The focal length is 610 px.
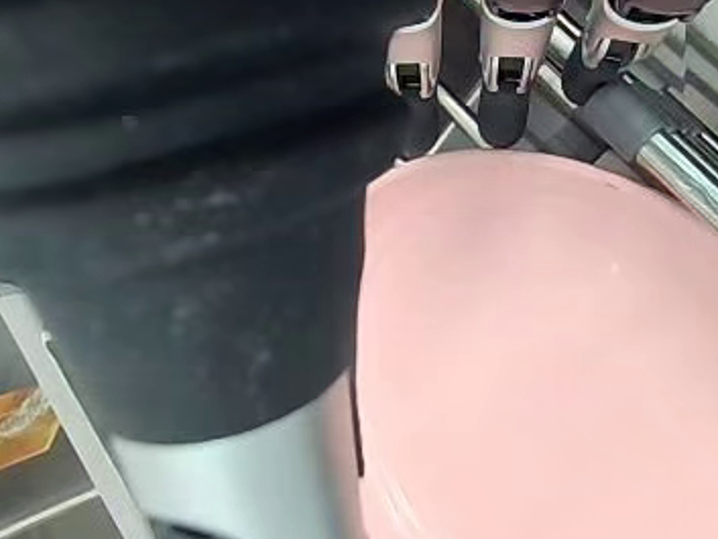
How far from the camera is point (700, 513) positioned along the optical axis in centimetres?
19.4

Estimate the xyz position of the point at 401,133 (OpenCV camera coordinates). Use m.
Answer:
(0.004, -0.013, 0.059)

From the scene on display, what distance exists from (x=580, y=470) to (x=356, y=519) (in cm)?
17.4

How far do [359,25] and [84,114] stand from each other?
0.023 metres

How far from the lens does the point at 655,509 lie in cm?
20.5

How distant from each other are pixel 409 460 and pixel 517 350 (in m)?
0.069

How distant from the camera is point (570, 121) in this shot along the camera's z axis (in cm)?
15.3

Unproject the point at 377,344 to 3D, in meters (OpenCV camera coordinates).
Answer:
(0.007, 0.028, 0.234)

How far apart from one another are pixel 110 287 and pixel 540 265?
0.545 feet

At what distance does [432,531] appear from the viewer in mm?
257

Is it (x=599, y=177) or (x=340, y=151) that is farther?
(x=599, y=177)

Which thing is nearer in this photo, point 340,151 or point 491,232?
point 340,151

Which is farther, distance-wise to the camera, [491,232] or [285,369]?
[491,232]

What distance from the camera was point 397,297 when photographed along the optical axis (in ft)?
0.727

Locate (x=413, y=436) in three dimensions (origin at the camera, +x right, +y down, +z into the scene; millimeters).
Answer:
(22, 66, 248)

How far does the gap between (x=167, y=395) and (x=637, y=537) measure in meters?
0.207

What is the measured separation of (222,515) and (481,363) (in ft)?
0.572

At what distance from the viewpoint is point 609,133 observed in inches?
5.85

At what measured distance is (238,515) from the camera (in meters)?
0.062

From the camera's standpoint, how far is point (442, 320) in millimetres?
223

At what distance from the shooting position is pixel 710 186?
0.139 m
